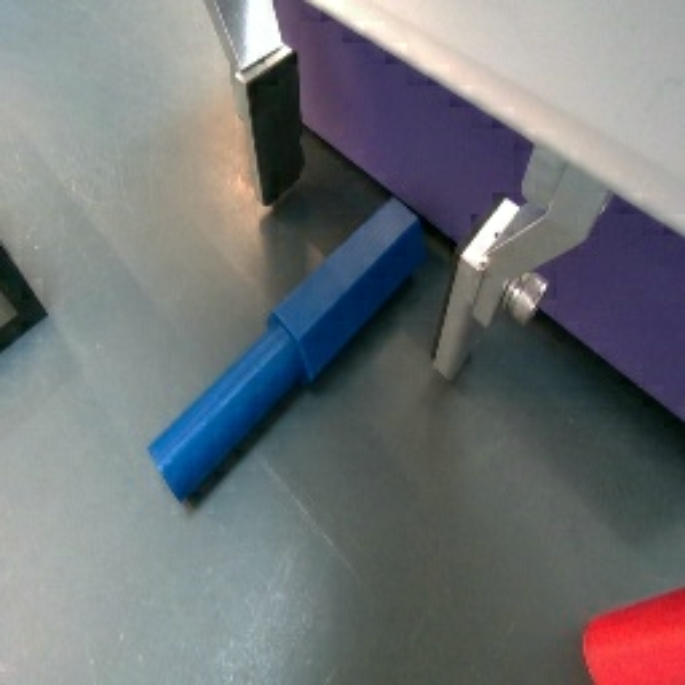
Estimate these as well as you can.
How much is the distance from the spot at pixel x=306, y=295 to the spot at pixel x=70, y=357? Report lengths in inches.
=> About 3.3 inches.
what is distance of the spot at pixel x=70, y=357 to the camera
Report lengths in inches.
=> About 5.5 inches.
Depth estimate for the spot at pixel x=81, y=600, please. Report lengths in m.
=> About 0.108 metres.
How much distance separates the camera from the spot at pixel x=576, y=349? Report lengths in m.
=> About 0.144 metres.
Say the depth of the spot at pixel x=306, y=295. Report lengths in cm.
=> About 12.7 centimetres.
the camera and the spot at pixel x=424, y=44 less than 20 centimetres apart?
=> Yes.
